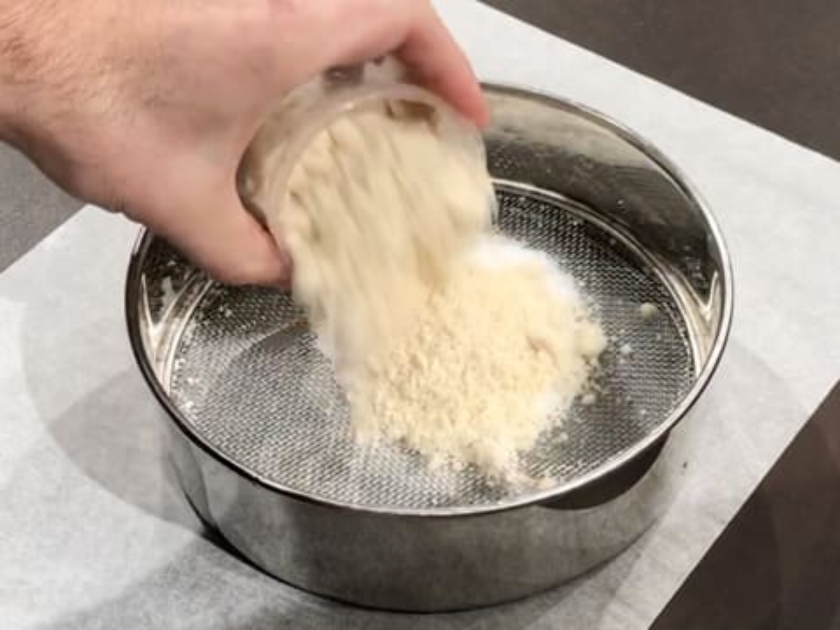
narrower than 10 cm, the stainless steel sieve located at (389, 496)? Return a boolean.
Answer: false
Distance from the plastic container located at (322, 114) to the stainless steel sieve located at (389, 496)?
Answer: 13.5 cm
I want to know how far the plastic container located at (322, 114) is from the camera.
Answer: 57.2 cm
